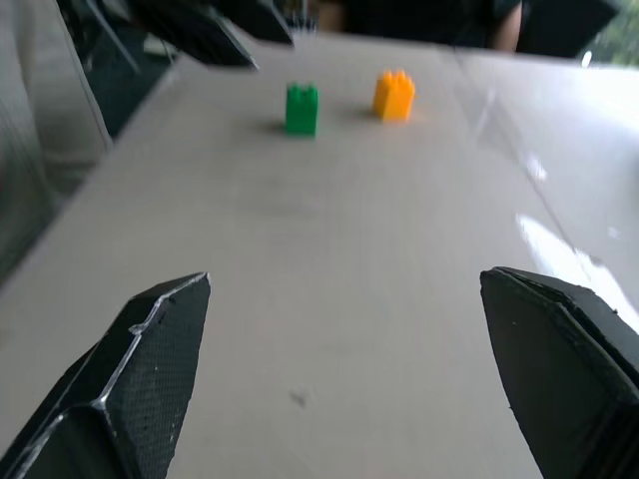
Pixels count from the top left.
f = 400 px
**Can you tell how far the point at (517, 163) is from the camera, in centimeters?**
Depth: 39.3 cm.

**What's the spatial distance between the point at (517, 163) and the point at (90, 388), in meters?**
Roughly 0.424 m in a straight line.

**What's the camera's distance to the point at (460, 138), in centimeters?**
About 42.0 cm.

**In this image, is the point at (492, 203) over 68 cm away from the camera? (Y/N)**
N.

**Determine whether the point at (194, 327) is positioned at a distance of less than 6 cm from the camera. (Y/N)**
N.

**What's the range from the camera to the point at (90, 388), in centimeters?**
The depth is 5.7 cm.

